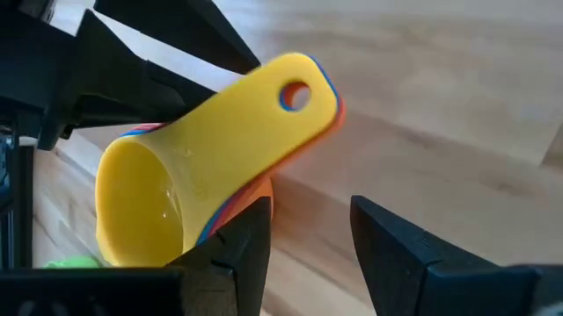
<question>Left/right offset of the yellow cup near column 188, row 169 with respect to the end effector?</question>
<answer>It's 1.9 in to the left.</answer>
